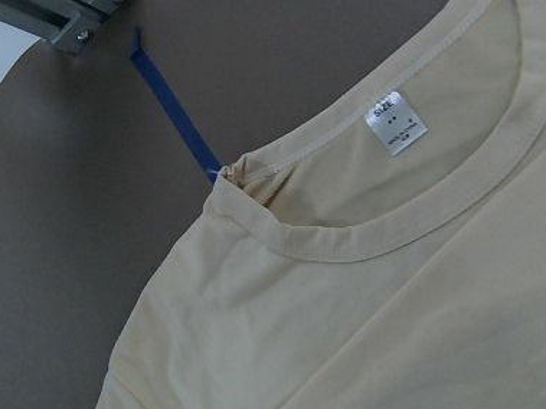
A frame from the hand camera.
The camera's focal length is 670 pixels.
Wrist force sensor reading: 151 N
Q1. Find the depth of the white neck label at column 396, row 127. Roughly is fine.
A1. Roughly 0.33 m from the viewpoint.

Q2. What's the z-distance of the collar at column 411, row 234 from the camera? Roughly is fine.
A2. It's about 0.32 m away.

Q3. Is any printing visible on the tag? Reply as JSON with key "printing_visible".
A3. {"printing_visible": true}

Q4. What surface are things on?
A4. A plain dark grey-brown surface

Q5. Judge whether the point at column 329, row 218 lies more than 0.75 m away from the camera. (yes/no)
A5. no

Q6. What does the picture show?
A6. A cream-coloured shirt with a round neckline lies on a dark surface beside a strip of blue tape, with part of a metal device at the top left.

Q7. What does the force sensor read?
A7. 151 N

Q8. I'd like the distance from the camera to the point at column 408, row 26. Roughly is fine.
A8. About 0.33 m.

